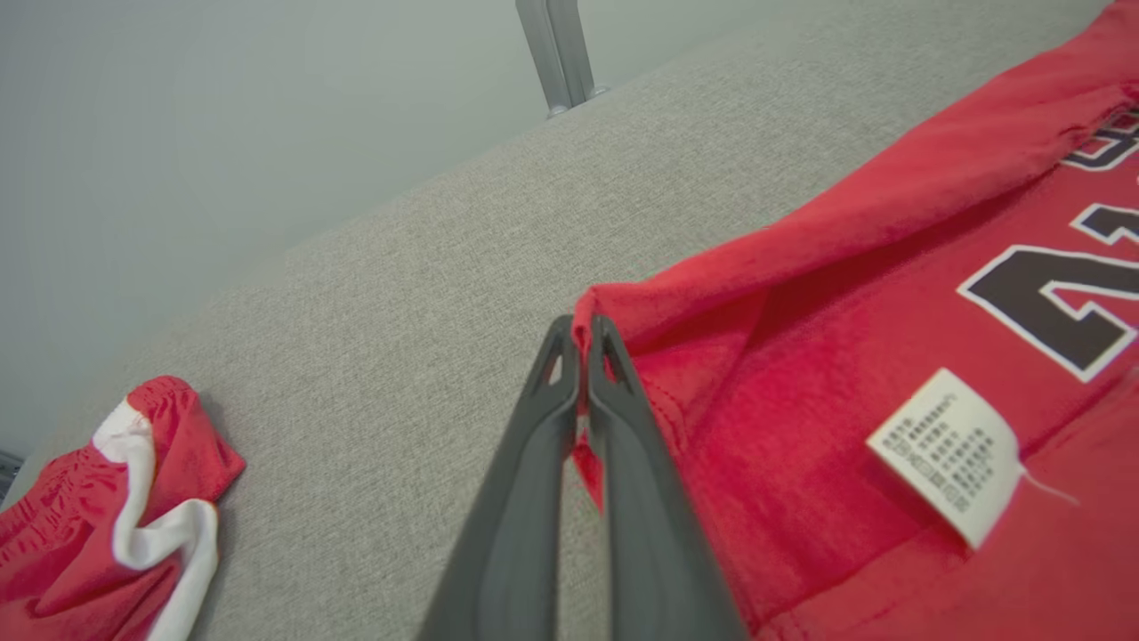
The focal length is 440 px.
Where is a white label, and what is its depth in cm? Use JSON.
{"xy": [947, 443], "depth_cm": 9.5}
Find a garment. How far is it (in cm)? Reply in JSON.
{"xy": [955, 265], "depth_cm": 15.0}
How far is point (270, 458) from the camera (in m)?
0.183
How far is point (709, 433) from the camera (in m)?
0.136
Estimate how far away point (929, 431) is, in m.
0.096
